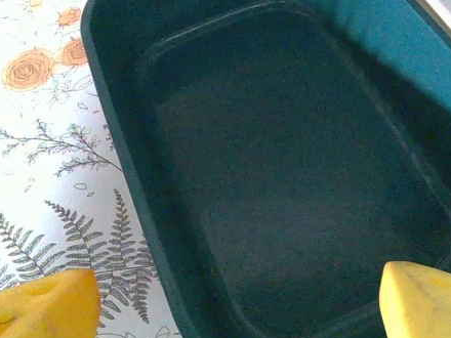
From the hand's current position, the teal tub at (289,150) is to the right.
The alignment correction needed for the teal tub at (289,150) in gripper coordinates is 3.3 cm right and 3.8 cm down.
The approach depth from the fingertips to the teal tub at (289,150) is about 14.3 cm.
